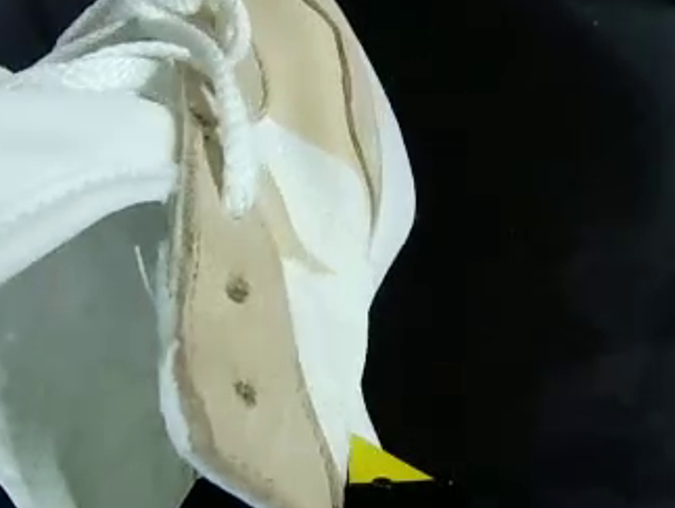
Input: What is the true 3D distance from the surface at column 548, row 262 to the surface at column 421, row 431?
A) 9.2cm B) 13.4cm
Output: A) 9.2cm
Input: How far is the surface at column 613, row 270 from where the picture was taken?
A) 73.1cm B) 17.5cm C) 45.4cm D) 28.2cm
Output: B) 17.5cm
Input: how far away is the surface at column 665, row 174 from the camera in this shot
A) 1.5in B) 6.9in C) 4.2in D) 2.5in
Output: B) 6.9in
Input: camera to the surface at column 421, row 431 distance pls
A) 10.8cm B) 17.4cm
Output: B) 17.4cm
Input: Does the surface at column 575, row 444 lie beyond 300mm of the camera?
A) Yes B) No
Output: B) No
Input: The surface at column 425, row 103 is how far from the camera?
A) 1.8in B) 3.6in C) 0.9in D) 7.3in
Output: D) 7.3in
